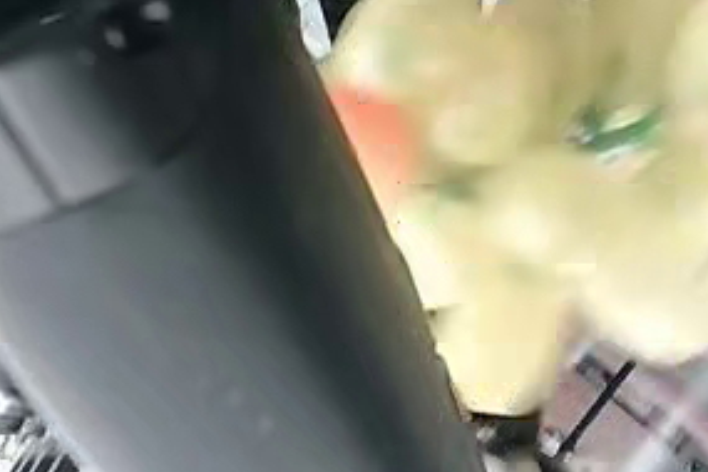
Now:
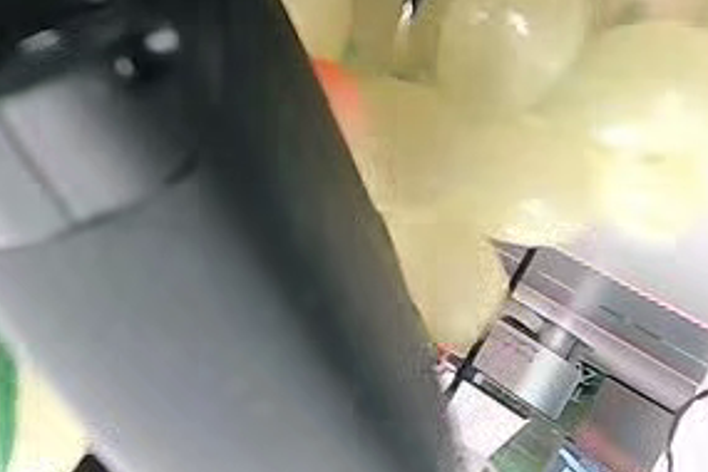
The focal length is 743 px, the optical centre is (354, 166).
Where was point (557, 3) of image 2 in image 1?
moved
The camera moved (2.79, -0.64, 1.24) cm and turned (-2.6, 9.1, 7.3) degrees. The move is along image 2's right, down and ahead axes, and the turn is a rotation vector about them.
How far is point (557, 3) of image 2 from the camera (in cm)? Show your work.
Same point in image 1: it moved, so can't triangulate
Estimated depth ≈ 9.7 cm
